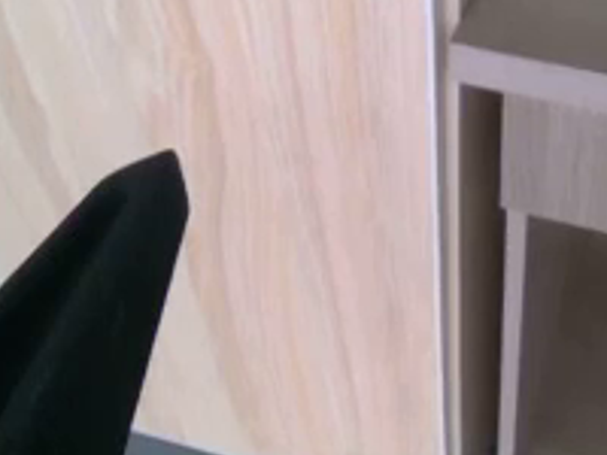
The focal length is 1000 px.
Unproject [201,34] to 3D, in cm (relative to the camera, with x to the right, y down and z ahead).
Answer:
(-6.1, -11.8, 62.7)

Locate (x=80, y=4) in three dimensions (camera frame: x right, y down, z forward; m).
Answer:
(-0.138, -0.140, 0.654)

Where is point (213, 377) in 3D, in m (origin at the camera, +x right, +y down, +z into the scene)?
(-0.083, 0.142, 0.971)

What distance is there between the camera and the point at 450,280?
2.333 ft

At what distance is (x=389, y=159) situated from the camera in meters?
0.636

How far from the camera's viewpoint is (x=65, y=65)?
706 mm

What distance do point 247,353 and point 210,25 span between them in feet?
1.218

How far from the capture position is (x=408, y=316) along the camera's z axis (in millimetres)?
760

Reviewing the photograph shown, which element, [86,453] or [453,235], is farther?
[453,235]

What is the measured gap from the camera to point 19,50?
28.22 inches

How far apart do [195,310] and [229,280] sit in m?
0.075

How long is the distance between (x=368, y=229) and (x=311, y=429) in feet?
1.095

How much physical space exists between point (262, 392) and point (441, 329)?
0.255m

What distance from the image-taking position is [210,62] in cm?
64.3

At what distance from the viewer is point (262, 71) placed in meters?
0.627

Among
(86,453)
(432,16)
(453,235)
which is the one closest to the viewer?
(86,453)

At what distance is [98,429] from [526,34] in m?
0.477

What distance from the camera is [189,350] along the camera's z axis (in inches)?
37.27

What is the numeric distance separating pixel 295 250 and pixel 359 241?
0.206ft

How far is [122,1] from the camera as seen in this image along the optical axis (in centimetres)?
63.5

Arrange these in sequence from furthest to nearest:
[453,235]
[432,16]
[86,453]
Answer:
[453,235] > [432,16] > [86,453]

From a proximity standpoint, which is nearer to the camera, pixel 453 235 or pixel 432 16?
pixel 432 16
